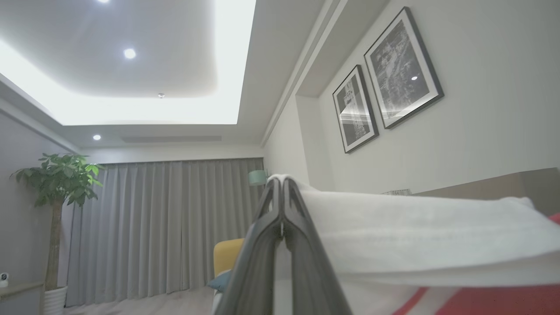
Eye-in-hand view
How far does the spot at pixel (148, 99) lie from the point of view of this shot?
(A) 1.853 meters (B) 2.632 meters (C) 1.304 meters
B

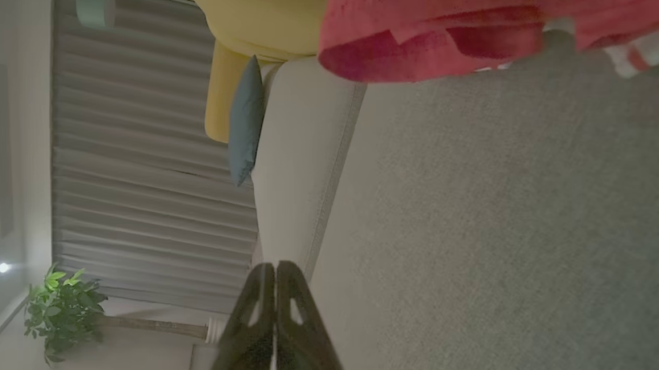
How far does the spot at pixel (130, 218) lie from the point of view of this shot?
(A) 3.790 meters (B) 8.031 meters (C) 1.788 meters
A

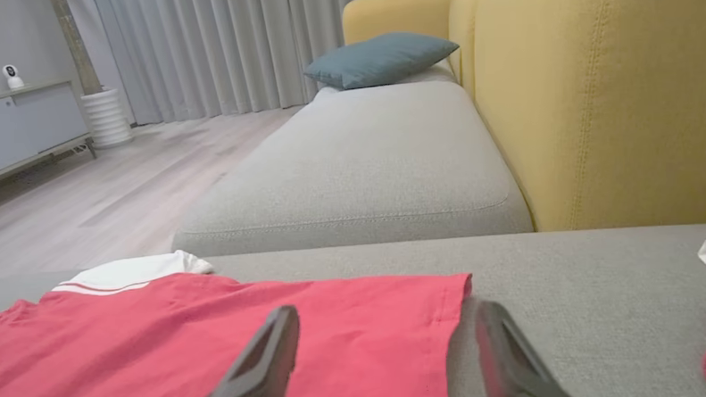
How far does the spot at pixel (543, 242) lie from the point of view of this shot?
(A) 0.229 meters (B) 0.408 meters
B

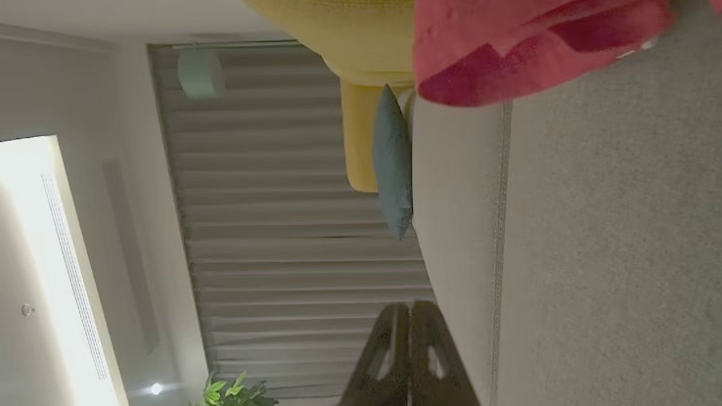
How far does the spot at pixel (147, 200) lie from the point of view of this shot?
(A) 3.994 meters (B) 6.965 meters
A

